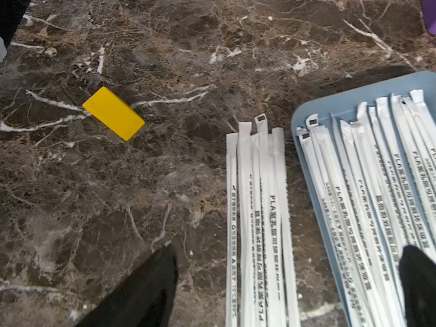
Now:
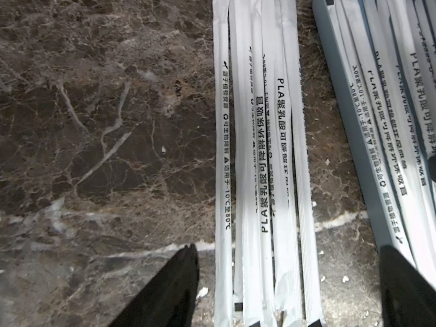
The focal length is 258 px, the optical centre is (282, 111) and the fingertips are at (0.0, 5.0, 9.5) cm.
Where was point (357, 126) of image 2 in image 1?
[326, 233]
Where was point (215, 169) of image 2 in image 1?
[226, 268]
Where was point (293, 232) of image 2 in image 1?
[283, 320]
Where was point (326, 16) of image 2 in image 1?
[303, 148]
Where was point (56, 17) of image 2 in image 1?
[128, 161]
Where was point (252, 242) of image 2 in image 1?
out of view
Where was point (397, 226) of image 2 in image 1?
[363, 317]
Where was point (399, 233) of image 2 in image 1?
[366, 323]
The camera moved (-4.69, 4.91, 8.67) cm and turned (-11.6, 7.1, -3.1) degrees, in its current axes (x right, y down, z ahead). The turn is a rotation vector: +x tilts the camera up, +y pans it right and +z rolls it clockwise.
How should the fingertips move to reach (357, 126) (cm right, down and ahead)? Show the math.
Match in image 1: (326, 233)
Lens distortion: small
With the camera's turn undone = (326, 233) rotated by (11.6, -7.1, 3.1) degrees = (287, 174)
Disparity in x = 287 − 357 = -70 px
Pixels from centre = 287 − 282 = 5 px
Depth = (focal length × move right − pixels from centre × move ahead) ÷ disparity = (258 × (-4.69) − 5 × 8.67) ÷ (-70) = (-1210.02 − 43.35) ÷ (-70) = -1253.37 ÷ (-70) = 17.9 cm
Right of the camera = (x − centre x) × depth ÷ focal length = (357 − 282) × 17.9 ÷ 258 = 5.2 cm
Down from the camera = (y − centre y) × depth ÷ focal length = (126 − 111) × 17.9 ÷ 258 = 1.0 cm
From the fingertips = (right, down, depth) − fingertips = (5.2, 1.0, 17.9) − (0.0, 5.0, 9.5) = (5.2, -4.0, 8.4) cm
Between the fingers? no
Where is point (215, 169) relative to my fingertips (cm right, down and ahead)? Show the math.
Match in image 1: (226, 268)
Lens distortion: small, but non-square pixels can throw off triangulation
Estimated depth ≈ 18.5 cm
Right of the camera ≈ -4.8 cm
Down from the camera ≈ 3.9 cm
From the fingertips = (right, down, depth) − fingertips = (-4.8, 3.9, 18.5) − (0.0, 5.0, 9.5) = (-4.8, -1.1, 9.0) cm
Between the fingers? no
